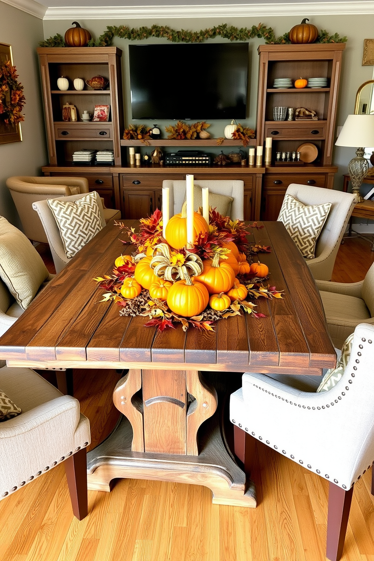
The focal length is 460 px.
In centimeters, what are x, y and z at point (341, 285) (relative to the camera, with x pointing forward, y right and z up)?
(262, 88, -3)

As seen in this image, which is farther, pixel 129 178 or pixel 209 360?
pixel 129 178

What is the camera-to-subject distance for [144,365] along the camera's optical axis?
4.83ft

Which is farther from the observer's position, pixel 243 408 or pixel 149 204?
pixel 149 204

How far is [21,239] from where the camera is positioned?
2.36 metres

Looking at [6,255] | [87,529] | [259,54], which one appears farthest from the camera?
[259,54]

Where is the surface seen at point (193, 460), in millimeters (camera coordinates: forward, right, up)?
(1814, 26, -710)

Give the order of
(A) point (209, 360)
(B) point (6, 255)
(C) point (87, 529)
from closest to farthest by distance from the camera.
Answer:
(A) point (209, 360) < (C) point (87, 529) < (B) point (6, 255)

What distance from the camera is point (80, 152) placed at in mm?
5281

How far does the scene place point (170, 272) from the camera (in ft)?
5.45

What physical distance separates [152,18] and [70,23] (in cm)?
94

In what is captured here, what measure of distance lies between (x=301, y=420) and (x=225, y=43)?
461cm

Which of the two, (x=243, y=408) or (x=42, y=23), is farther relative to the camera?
(x=42, y=23)

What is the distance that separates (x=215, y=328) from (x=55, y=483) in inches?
39.3

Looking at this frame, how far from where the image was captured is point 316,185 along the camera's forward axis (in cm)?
504

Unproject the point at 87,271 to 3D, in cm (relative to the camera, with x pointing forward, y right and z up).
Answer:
(217, -47, 4)

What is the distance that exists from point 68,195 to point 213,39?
2.60 metres

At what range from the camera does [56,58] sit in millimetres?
4922

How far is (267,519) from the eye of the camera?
173 centimetres

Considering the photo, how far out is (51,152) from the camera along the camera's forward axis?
17.4ft

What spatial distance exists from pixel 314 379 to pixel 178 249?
2.44 feet

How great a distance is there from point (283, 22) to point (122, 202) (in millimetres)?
2635

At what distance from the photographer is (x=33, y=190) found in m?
4.09
